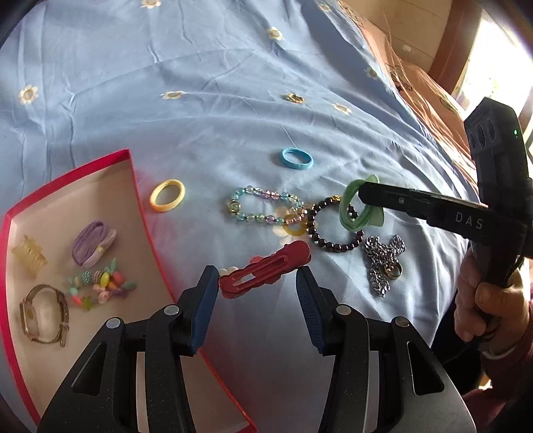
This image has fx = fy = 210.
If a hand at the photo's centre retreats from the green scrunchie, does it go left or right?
left
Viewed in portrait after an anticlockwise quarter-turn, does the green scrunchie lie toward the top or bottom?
top
